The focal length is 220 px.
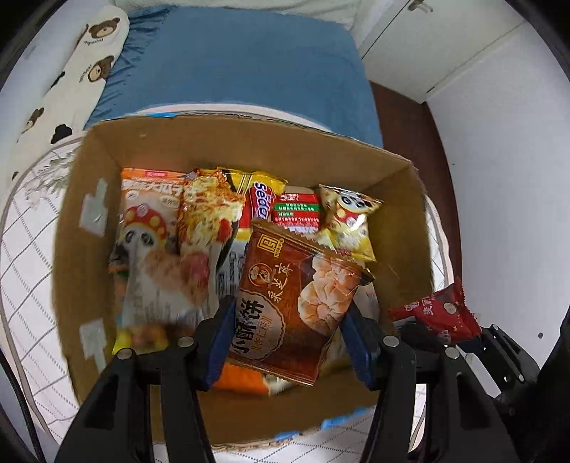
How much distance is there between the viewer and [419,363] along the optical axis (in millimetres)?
59

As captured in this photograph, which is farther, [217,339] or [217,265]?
[217,265]

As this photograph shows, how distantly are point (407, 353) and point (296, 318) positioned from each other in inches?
2.07

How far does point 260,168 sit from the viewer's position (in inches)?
8.72

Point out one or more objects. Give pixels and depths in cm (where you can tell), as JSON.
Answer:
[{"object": "brown pastry packet", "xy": [296, 299], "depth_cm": 9.7}, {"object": "open cardboard box", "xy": [249, 142], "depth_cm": 17.9}, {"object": "bear-print pillow", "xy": [71, 71]}, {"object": "blue sheet", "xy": [235, 61], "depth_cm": 60.2}]

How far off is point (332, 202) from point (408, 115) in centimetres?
196.4

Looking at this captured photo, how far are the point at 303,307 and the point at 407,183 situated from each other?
20.3 cm

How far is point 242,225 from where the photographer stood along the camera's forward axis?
0.204 meters

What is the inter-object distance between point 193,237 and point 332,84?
0.836 metres

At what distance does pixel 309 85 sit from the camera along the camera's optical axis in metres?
0.651

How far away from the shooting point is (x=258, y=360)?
0.330ft

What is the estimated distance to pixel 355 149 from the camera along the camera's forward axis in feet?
0.631

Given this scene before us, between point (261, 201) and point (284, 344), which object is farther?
point (261, 201)

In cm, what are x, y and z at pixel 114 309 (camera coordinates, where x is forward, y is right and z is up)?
(16.7, -17.9, -7.0)

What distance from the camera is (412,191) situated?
8.34 inches

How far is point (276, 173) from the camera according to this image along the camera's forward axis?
0.234 m

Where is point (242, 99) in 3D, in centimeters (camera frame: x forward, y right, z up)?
(57.8, -14.0, 45.5)

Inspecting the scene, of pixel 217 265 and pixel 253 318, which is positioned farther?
pixel 217 265
